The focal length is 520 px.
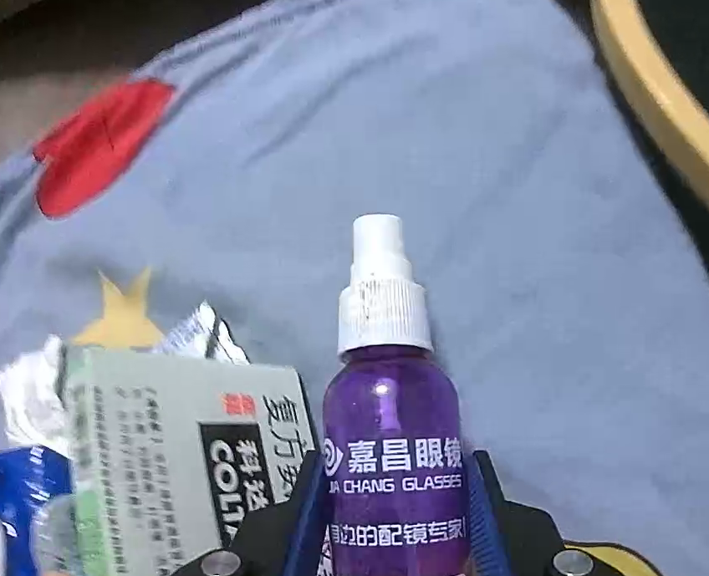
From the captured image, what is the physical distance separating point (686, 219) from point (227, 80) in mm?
199

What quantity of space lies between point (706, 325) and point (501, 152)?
9.0 centimetres

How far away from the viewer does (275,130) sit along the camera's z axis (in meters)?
0.204

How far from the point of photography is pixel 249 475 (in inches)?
5.06

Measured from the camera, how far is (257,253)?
186 millimetres

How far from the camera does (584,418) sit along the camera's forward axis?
0.134m

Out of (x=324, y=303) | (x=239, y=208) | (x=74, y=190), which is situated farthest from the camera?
(x=74, y=190)

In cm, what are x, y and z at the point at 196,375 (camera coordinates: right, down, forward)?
(-4.3, 2.3, 13.5)

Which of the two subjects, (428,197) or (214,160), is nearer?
(428,197)

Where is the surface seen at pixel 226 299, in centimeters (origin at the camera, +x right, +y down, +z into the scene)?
(-4.6, 0.4, 18.1)

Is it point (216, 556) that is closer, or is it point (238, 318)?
point (216, 556)

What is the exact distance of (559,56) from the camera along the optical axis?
17.7 cm

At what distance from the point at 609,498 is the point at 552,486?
0.018 meters

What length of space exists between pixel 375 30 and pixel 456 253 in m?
0.114

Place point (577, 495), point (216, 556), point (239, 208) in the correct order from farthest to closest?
point (239, 208) → point (577, 495) → point (216, 556)

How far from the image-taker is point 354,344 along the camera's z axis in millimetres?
120

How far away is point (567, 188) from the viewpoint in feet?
0.523

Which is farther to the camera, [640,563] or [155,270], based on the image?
[155,270]

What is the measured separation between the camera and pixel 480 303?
0.512ft

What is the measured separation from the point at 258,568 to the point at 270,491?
5.7 centimetres

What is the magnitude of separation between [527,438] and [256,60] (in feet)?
0.641

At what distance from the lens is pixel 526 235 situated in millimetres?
159

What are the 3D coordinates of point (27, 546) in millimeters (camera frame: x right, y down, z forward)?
(-87, 63, 101)
